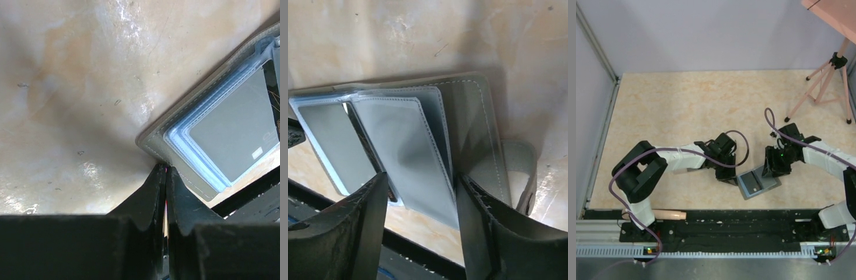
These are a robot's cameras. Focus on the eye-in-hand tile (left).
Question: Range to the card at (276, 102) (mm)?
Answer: 139 mm.

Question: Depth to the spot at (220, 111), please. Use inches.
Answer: 4.9 in.

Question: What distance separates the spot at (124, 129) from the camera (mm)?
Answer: 119 mm.

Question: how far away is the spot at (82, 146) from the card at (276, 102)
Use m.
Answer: 0.110 m.

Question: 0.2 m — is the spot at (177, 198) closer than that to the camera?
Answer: Yep.

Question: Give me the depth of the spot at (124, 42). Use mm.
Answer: 92 mm.

